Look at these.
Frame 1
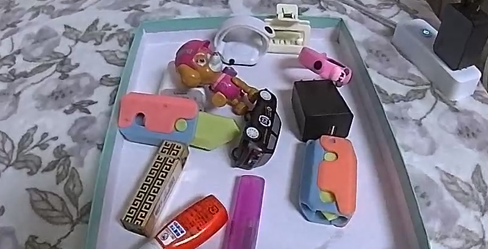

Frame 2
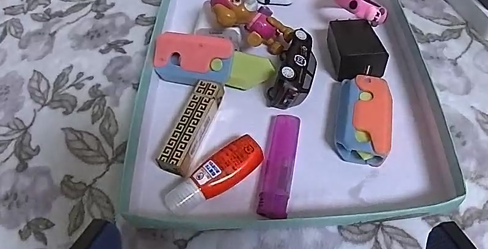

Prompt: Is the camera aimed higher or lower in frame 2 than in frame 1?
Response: lower

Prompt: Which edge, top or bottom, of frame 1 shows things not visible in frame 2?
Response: top

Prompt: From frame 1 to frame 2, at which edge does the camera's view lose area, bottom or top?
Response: top

